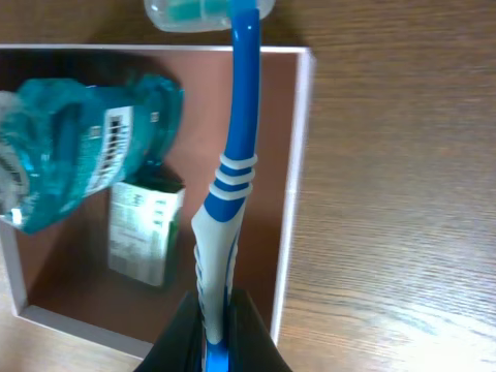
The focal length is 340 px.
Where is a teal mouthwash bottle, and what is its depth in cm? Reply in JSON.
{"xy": [63, 137], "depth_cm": 14.5}
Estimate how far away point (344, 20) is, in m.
0.205
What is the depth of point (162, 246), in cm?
26.5
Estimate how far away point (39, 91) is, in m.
0.141
